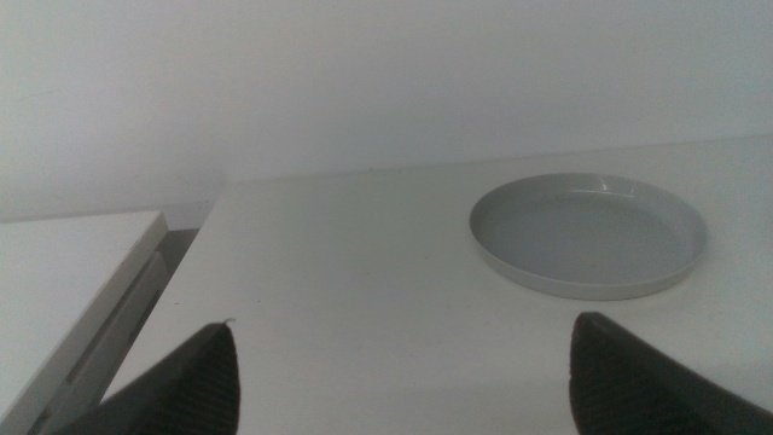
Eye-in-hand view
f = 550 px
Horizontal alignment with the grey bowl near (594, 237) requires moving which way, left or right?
Right
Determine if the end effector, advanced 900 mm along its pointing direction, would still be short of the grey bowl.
No
